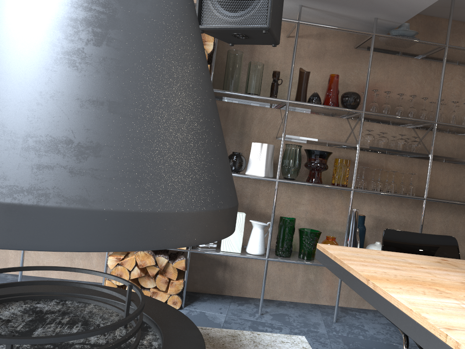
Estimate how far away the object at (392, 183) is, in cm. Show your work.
Opposite edges: (391, 171), (391, 193)
Real size: about 17.2 cm
Size in pixels = 193 - 171 = 22 px
Focal length: about 400 px
Distance = focal length * real size / size in pixels = 400 * 17.2 / 22 = 312.7 cm
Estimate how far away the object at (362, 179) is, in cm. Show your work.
Opposite edges: (363, 166), (360, 189)
Real size: about 17.2 cm
Size in pixels = sqrt((363 - 360)^2 + (189 - 166)^2) = 23 px
Distance = focal length * real size / size in pixels = 400 * 17.2 / 23 = 299.1 cm
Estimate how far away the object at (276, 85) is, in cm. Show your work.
Opposite edges: (278, 70), (274, 98)
Real size: about 20.4 cm
Size in pixels = sqrt((278 - 274)^2 + (98 - 70)^2) = 28 px
Distance = focal length * real size / size in pixels = 400 * 20.4 / 28 = 291.4 cm
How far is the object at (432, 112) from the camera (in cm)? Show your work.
Opposite edges: (433, 101), (431, 121)
Real size: about 15.7 cm
Size in pixels = sqrt((433 - 431)^2 + (121 - 101)^2) = 20 px
Distance = focal length * real size / size in pixels = 400 * 15.7 / 20 = 314.0 cm
